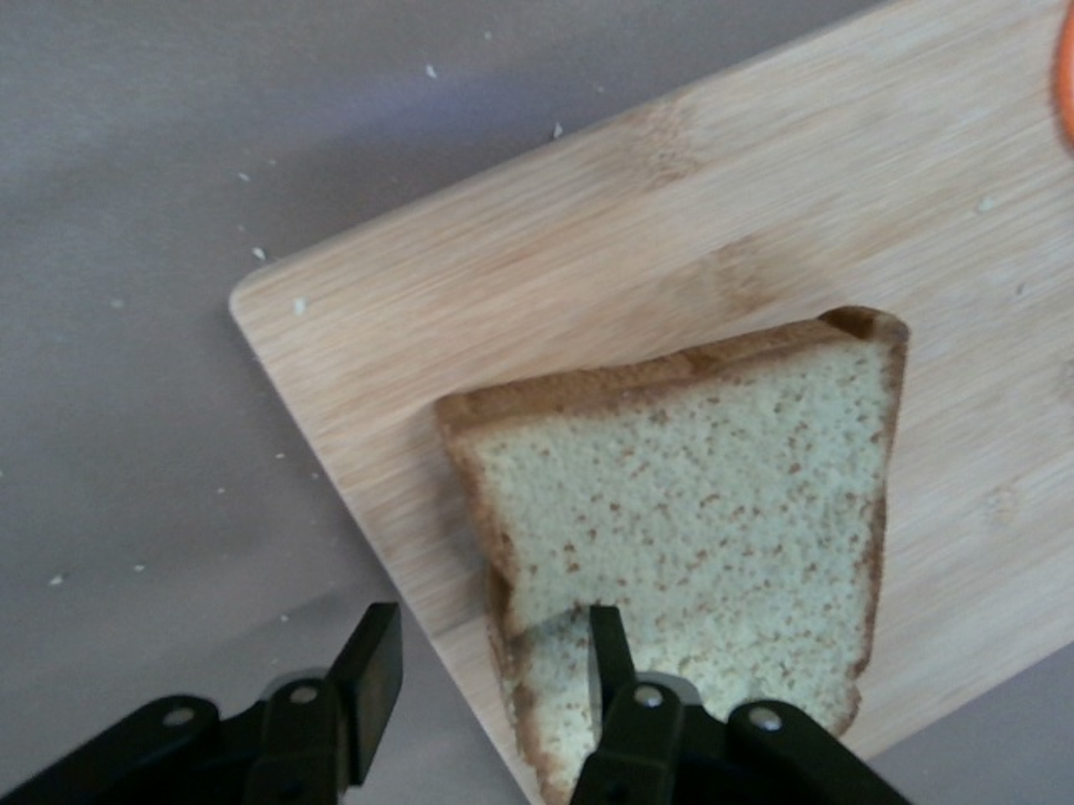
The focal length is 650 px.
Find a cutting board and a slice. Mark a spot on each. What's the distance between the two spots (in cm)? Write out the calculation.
Cutting board: pixel (881, 163), depth ≈ 16.1 cm
Slice: pixel (695, 490), depth ≈ 15.8 cm
Offset across the image ≈ 9.4 cm
Depth offset = 16.1 − 15.8 = 0.3 cm
Straight-line distance = √(offset across the image² + depth offset²) = √(9.4² + 0.3²) = 9.4 cm
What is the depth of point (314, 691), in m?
0.115
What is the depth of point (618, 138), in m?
0.144
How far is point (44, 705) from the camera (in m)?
0.165
